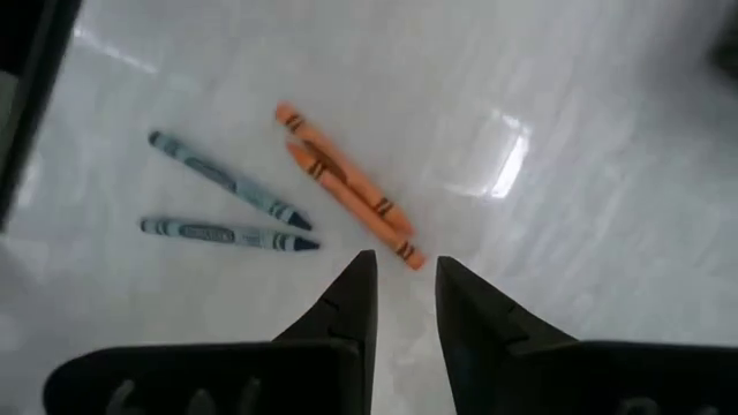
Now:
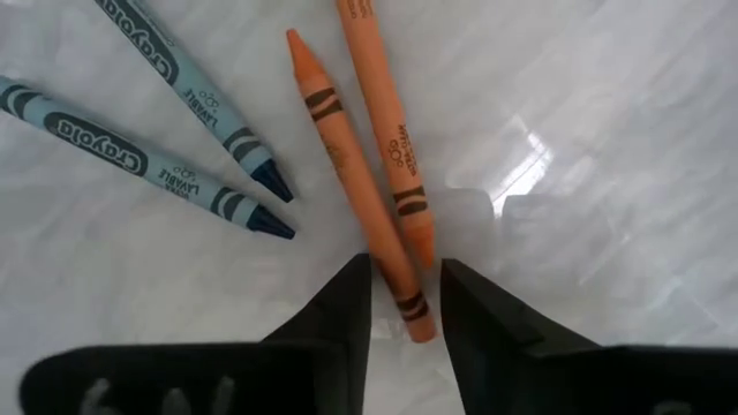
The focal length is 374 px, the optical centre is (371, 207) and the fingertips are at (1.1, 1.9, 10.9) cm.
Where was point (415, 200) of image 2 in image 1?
[386, 205]
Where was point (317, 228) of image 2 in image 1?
[331, 239]
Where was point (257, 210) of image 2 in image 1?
[296, 240]
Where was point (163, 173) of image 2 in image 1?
[243, 237]
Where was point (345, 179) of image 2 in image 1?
[343, 202]
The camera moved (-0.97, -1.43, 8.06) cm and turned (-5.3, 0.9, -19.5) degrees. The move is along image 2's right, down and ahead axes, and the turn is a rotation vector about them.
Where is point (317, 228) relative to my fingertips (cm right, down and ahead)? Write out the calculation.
Match in image 1: (331, 239)
Lens distortion: small
Without the rotation = (331, 239) rotated by (5.3, -0.9, 19.5) degrees = (323, 189)
Shift in y = 189 - 228 = -39 px
Pixels from centre = 189 - 207 = -18 px
Depth = (focal length * move down - pixels from centre * move ahead) / shift = (374 * (-1.43) - (-18) * 8.06) / (-39) = (-534.82 - (-145.08)) / (-39) = -389.74 / (-39) = 10.0 cm
Right of the camera = (x - centre x) * depth / focal length = (317 - 371) * 10.0 / 374 = -1.4 cm
Down from the camera = (y - centre y) * depth / focal length = (228 - 207) * 10.0 / 374 = 0.6 cm
Offset = (right, down, depth) - fingertips = (-1.4, 0.6, 10.0) - (1.1, 1.9, 10.9) = (-2.5, -1.3, -0.9) cm
Would closing now pinch that exact spot? maybe
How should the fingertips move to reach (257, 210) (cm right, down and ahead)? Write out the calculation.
Match in image 1: (296, 240)
Lens distortion: small
Without the rotation = (296, 240) rotated by (5.3, -0.9, 19.5) degrees = (289, 178)
Shift in x = 289 - 257 = 32 px
Pixels from centre = 289 - 371 = -82 px
Depth = (focal length * move right - pixels from centre * move ahead) / shift = (374 * (-0.97) - (-82) * 8.06) / 32 = (-362.78 - (-660.92)) / 32 = 298.14 / 32 = 9.3 cm
Right of the camera = (x - centre x) * depth / focal length = (257 - 371) * 9.3 / 374 = -2.8 cm
Down from the camera = (y - centre y) * depth / focal length = (210 - 207) * 9.3 / 374 = 0.1 cm
Offset = (right, down, depth) - fingertips = (-2.8, 0.1, 9.3) - (1.1, 1.9, 10.9) = (-3.9, -1.8, -1.6) cm
Would closing now pinch that exact spot? no
